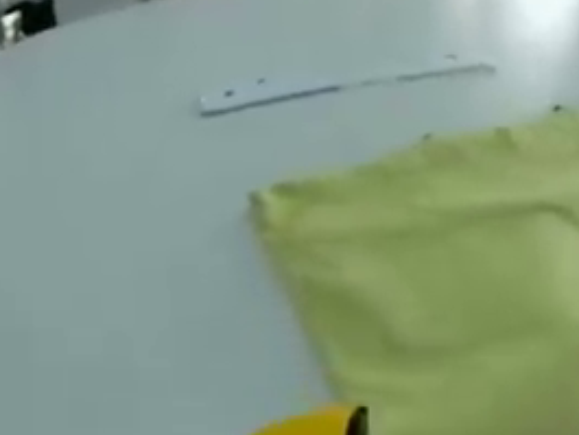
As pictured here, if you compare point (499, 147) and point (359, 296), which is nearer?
point (359, 296)

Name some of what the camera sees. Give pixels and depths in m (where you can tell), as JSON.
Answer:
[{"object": "long thin white strip", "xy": [346, 84], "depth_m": 0.401}, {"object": "broad round white table", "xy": [38, 289]}, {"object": "soft yellow fabric garment", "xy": [529, 272], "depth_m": 0.195}]

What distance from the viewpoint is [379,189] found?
0.872 ft

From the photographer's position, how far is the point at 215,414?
179mm

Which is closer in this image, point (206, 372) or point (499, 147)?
point (206, 372)

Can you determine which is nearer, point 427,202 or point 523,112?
point 427,202

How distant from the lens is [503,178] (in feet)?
0.838

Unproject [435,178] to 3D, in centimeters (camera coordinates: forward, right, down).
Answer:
(26.4, 8.6, -2.4)

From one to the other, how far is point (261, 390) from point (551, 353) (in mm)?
121

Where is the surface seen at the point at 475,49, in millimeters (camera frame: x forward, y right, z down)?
(451, 191, -185)

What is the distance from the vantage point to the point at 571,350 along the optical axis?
0.158 metres

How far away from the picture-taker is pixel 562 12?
0.586m

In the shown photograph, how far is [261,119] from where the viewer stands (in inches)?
14.43

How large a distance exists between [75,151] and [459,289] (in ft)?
1.093

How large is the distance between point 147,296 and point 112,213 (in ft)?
0.282

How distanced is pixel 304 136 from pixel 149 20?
1.674 ft

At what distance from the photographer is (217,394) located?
0.186 metres

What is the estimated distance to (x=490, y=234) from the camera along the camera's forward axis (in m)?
0.219
